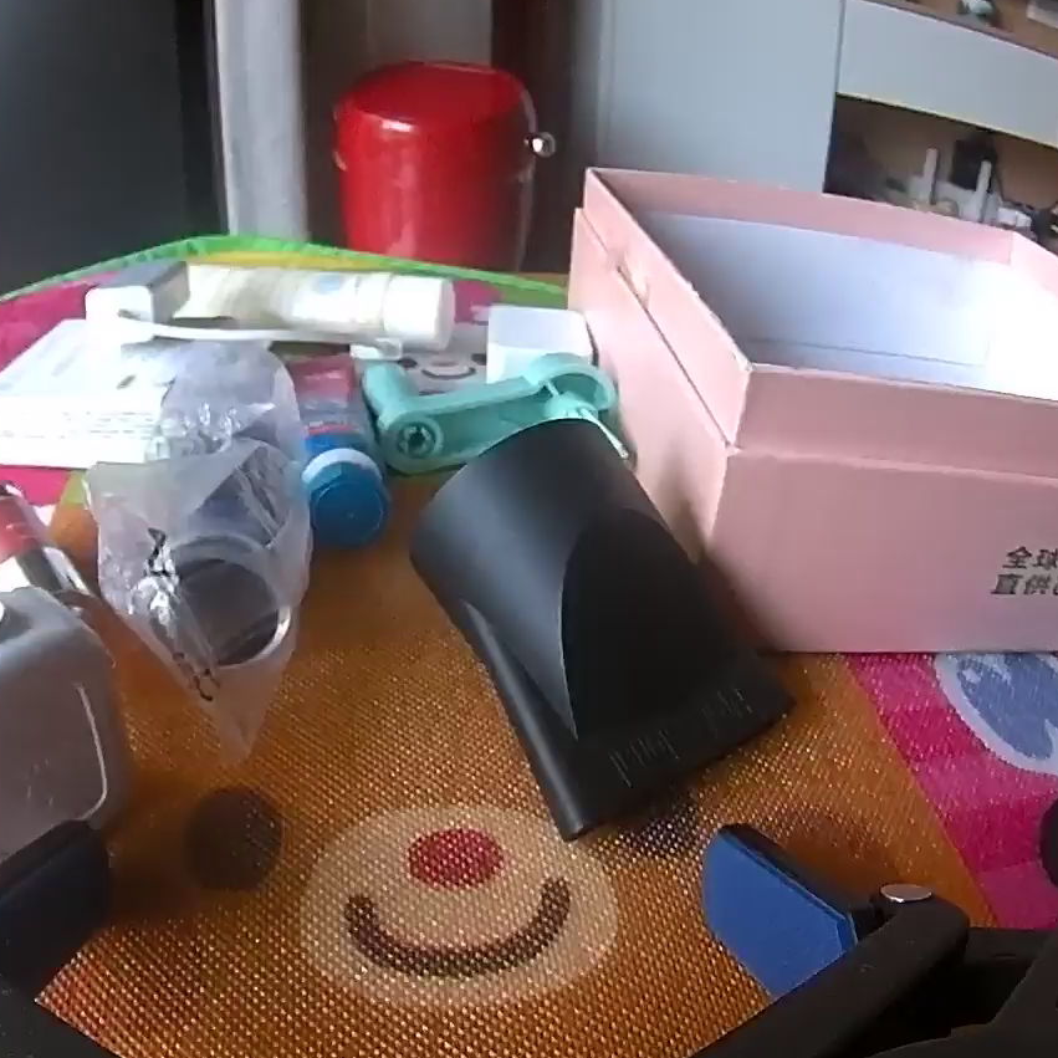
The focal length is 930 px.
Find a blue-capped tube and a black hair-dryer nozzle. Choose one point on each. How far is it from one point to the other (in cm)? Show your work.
Blue-capped tube: pixel (345, 473), depth ≈ 22.3 cm
Black hair-dryer nozzle: pixel (587, 616), depth ≈ 16.6 cm
Difference in the image plane ≈ 5.8 cm
Depth difference = 22.3 - 16.6 = 5.7 cm
Total distance = √(difference in the image plane² + depth difference²) = √(5.8² + 5.7²) = 8.1 cm
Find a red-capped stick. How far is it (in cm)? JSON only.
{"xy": [3, 535], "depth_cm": 20.6}
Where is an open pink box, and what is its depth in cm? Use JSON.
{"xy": [1010, 529], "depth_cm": 18.2}
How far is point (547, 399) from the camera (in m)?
0.267
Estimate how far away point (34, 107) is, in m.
0.985
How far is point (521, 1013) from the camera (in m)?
0.136
